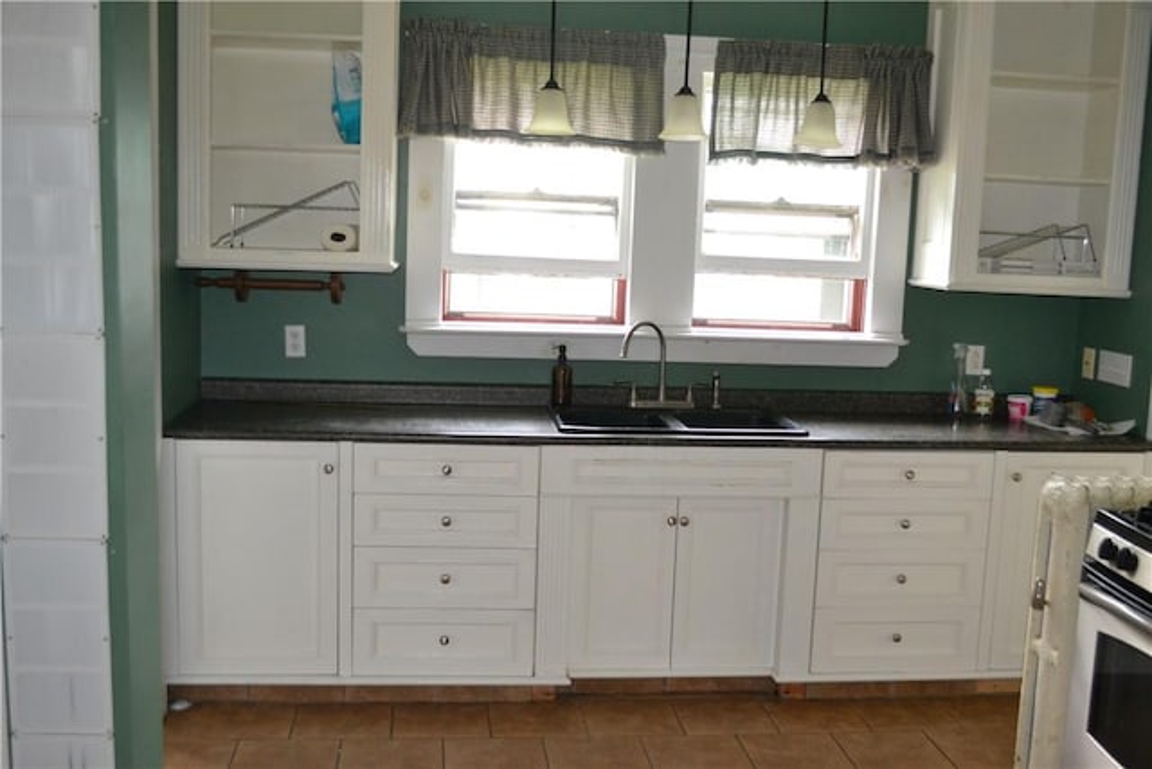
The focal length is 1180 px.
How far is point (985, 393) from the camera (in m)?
4.062
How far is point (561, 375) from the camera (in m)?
3.898
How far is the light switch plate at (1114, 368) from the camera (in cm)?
392.3
